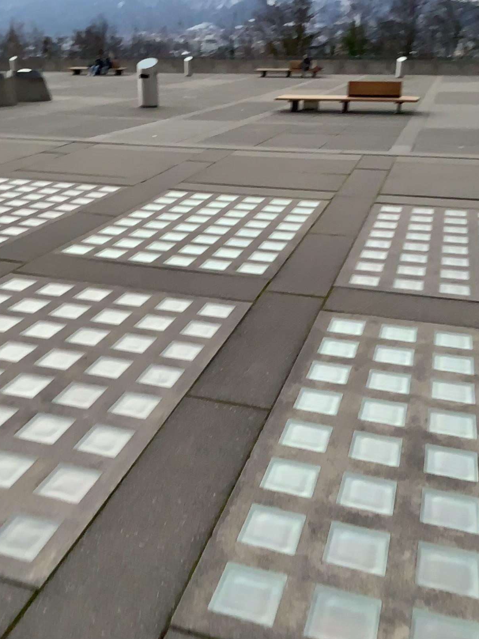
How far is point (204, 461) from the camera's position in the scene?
2.34 m

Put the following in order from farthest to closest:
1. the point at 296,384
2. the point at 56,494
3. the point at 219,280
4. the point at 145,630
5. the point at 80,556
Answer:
1. the point at 219,280
2. the point at 296,384
3. the point at 56,494
4. the point at 80,556
5. the point at 145,630

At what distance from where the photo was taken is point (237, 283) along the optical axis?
4007 millimetres

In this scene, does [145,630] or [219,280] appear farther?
[219,280]

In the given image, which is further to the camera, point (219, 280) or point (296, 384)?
point (219, 280)

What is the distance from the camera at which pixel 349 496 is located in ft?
7.16

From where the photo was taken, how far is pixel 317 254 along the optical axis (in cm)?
451

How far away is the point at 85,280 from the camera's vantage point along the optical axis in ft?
13.3

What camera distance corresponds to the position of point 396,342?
3272 millimetres

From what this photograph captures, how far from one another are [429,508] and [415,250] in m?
2.75

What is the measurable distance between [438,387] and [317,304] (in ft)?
3.46

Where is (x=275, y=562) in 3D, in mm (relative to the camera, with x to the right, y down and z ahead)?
(109, 730, 1913)

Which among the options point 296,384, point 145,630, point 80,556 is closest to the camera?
point 145,630

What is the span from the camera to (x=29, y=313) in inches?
141

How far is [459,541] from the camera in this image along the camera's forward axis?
1.99 metres

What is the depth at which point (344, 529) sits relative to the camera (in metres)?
2.04

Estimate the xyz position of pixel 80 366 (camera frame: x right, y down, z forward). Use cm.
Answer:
(-76, 22, 300)

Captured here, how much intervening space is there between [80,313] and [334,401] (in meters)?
1.61

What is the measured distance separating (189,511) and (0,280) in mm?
2563

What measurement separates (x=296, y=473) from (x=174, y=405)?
25.7 inches

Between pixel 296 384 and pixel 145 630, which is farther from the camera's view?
pixel 296 384

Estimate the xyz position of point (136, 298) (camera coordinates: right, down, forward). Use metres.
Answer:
(-0.62, -0.13, 3.77)

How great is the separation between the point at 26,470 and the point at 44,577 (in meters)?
0.54
